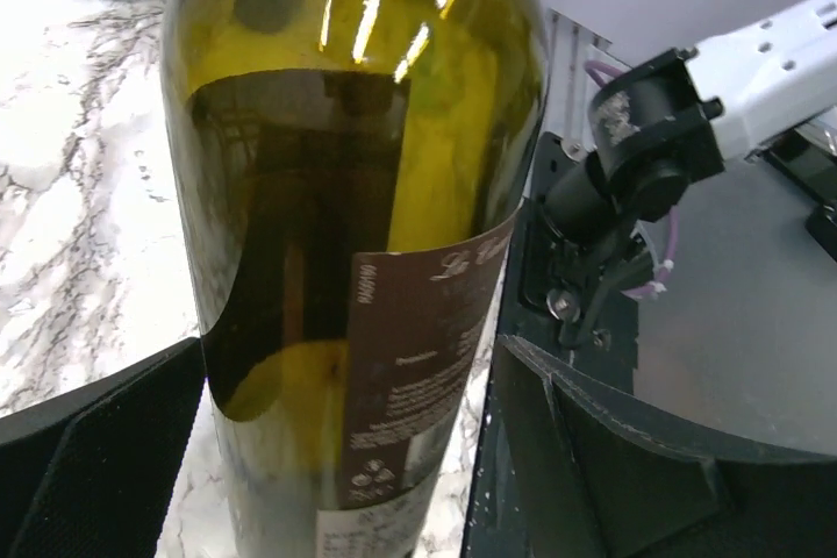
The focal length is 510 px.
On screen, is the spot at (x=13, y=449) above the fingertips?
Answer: No
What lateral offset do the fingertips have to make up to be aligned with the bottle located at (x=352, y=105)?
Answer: Right: 0.4 cm
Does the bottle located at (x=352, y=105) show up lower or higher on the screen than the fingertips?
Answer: Higher
